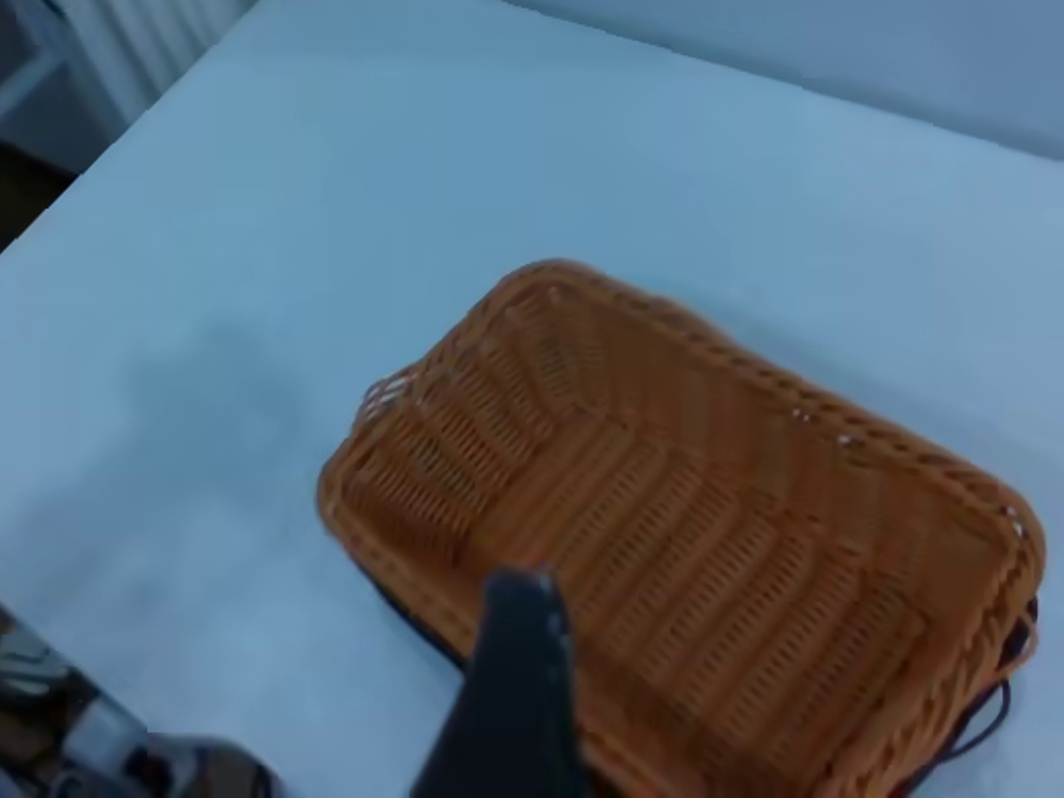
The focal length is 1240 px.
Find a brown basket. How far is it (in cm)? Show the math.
Pixel: (717, 533)
Endpoints: (367, 396), (962, 720)
Size in the image = sqrt((962 - 367)^2 + (720 - 396)^2) = 677 px
Physical size: about 33.7 cm
Depth = focal length * physical size / size in the image = 1240 * 33.7 / 677 = 61.7 cm
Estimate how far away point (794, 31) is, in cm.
84.1
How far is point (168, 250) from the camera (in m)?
0.96
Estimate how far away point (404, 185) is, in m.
0.93
